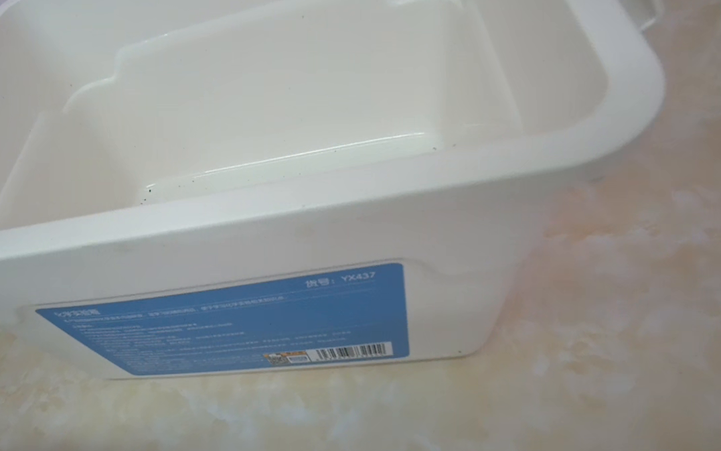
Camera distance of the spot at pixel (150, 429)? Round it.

Its depth is about 27 centimeters.

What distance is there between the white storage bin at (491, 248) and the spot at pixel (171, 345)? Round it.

It's about 17 centimeters.

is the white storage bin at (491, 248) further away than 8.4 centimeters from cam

Yep.

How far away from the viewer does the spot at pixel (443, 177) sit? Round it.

About 14 centimeters from the camera.

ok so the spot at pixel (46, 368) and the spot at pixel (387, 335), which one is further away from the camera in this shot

The spot at pixel (46, 368), by depth.

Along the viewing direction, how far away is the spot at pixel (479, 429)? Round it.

26 centimeters or so.

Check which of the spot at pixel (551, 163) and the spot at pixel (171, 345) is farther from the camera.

I'd go with the spot at pixel (171, 345).

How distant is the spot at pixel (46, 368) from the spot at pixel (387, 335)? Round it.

It comes to 27 centimeters.

